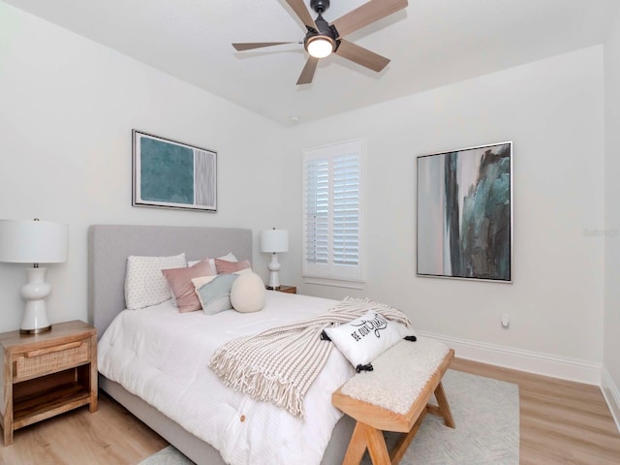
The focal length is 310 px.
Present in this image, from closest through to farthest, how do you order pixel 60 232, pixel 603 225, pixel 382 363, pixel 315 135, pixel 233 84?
pixel 382 363, pixel 60 232, pixel 603 225, pixel 233 84, pixel 315 135

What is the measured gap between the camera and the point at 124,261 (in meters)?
2.60

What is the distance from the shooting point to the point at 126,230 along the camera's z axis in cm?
262

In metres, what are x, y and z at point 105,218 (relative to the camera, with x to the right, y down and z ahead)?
(-1.72, -0.12, 2.63)

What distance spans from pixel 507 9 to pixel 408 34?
0.65 m

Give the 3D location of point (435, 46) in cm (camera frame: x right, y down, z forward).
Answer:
(102, -151, 255)

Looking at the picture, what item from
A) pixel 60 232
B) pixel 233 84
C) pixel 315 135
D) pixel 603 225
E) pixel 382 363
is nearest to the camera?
pixel 382 363

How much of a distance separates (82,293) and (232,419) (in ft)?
6.10

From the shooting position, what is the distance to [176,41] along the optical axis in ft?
8.32

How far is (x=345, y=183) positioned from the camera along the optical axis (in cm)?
389

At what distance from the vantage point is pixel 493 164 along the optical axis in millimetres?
2949

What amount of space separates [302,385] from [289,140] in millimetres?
3692

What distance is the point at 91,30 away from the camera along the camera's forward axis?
2.43 m

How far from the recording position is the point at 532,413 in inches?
85.1

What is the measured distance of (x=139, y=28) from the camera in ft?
7.86

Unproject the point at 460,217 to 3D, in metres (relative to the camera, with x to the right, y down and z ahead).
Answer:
(1.49, -0.15, 3.12)

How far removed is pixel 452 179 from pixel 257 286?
2.21m

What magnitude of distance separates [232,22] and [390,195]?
7.41ft

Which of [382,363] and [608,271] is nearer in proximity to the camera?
[382,363]

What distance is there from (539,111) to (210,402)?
11.2 feet

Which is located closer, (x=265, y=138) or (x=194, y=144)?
(x=194, y=144)

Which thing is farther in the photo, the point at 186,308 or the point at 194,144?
the point at 194,144

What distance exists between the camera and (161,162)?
3.00 meters
